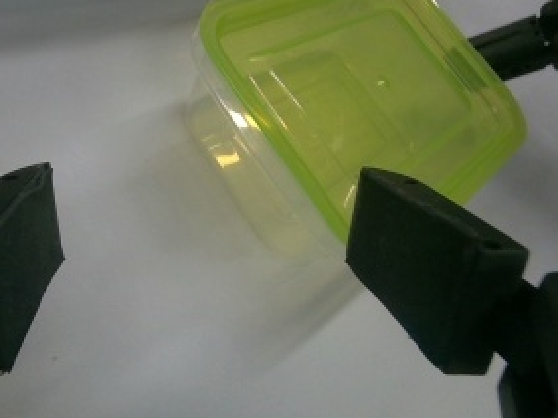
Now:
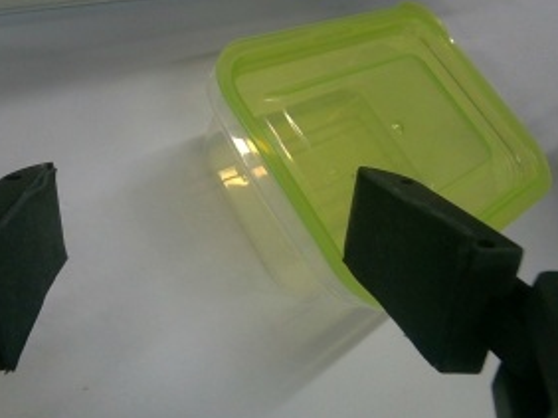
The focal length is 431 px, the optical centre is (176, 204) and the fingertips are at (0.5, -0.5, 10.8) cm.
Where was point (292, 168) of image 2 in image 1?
[283, 128]
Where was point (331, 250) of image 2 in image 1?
[329, 211]
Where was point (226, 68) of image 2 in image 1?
[210, 27]
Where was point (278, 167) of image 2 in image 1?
[270, 128]
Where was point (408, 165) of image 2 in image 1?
[389, 125]
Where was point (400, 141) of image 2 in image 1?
[383, 100]
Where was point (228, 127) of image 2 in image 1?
[215, 90]
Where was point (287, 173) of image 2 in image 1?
[280, 134]
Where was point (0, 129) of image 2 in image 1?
out of view
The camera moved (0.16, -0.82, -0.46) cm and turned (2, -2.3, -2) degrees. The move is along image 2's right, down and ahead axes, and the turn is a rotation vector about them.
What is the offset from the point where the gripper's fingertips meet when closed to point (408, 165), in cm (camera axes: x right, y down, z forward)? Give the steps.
Match in image 1: (389, 125)
Lens distortion: small
Without the rotation = (389, 125) rotated by (-2, 2.3, 2) degrees = (412, 147)
Shift in y = 147 - 165 = -18 px
Pixels from centre = 147 - 204 = -57 px
Depth = (focal length * move down - pixels from centre * move ahead) / shift = (431 * (-0.82) - (-57) * (-0.46)) / (-18) = (-353.42 - 26.22) / (-18) = -379.64 / (-18) = 21.1 cm
Right of the camera = (x - centre x) * depth / focal length = (408 - 176) * 21.1 / 431 = 11.4 cm
Down from the camera = (y - centre y) * depth / focal length = (165 - 204) * 21.1 / 431 = -1.9 cm
From the fingertips = (right, down, depth) - fingertips = (11.4, -1.9, 21.1) - (0.5, -0.5, 10.8) = (10.9, -1.4, 10.3) cm
Would the fingertips close on that exact spot? no
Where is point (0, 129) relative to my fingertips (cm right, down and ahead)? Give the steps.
Match in image 1: out of view, so can't triangulate
Estimated depth ≈ 16.9 cm
Right of the camera = (x - centre x) * depth / focal length = (0 - 176) * 16.9 / 431 = -6.9 cm
Down from the camera = (y - centre y) * depth / focal length = (129 - 204) * 16.9 / 431 = -2.9 cm
From the fingertips = (right, down, depth) - fingertips = (-6.9, -2.9, 16.9) - (0.5, -0.5, 10.8) = (-7.4, -2.4, 6.1) cm
Would the fingertips close on that exact spot? no
